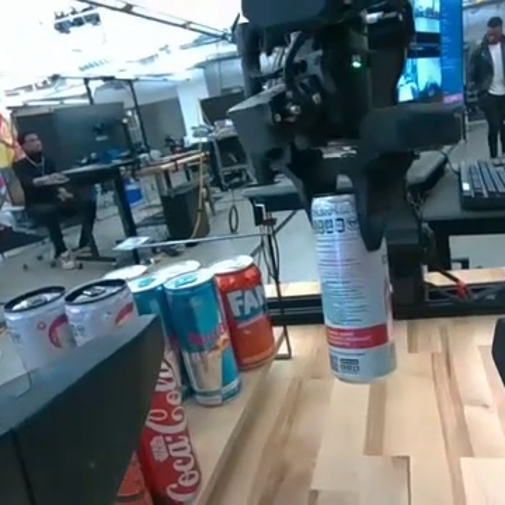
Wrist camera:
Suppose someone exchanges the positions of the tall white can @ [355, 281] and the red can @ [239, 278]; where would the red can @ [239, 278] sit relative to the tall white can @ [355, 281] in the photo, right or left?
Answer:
right
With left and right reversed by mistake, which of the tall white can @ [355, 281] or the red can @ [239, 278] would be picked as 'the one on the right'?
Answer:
the red can
